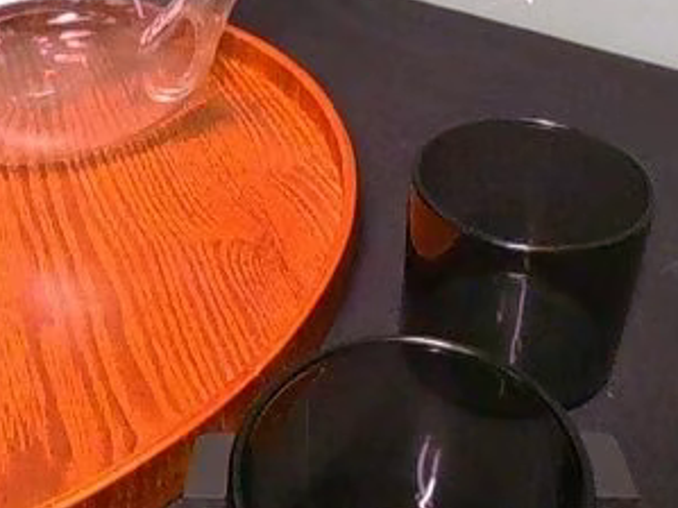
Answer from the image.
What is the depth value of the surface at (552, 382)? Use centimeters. 24.3 centimeters or so.
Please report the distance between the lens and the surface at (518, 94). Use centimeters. 40.3 centimeters.
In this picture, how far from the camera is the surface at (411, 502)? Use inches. Estimated at 8.1 inches.
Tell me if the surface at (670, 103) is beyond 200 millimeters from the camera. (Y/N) Y
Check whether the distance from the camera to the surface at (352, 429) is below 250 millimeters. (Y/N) Y
